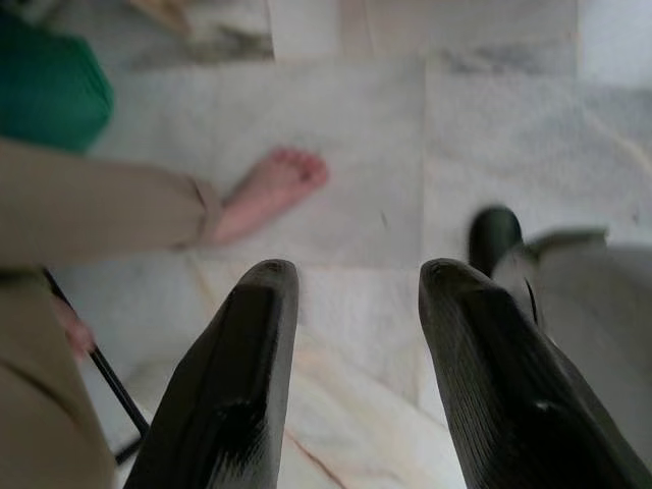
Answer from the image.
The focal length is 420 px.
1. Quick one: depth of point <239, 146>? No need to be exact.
27 in
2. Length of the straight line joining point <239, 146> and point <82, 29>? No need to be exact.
19 in
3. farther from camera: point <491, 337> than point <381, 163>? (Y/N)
N
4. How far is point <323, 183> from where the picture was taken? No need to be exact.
26 in
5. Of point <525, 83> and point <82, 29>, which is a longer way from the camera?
Point <82, 29>
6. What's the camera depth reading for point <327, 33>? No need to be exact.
25 in
